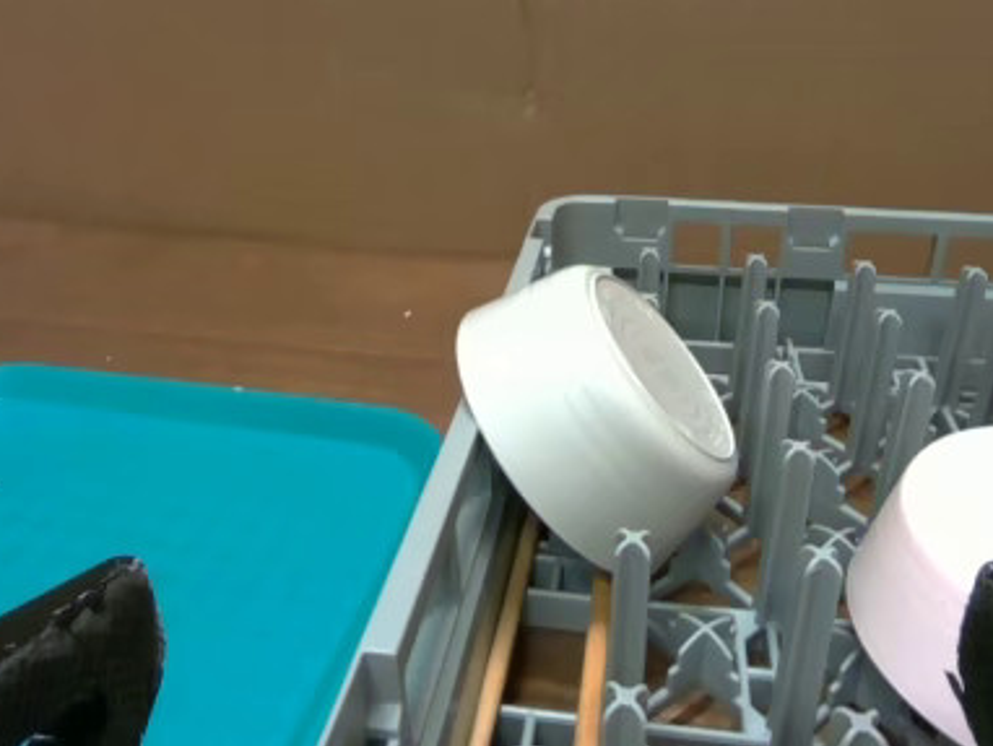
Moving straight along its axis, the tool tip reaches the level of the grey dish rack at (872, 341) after 31 centimetres.
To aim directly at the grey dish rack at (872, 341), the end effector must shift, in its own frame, down.
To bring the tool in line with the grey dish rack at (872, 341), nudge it right.
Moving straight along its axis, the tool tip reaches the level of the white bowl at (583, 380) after 16 centimetres.
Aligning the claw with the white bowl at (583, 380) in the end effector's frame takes 1 centimetre to the right and 7 centimetres down.
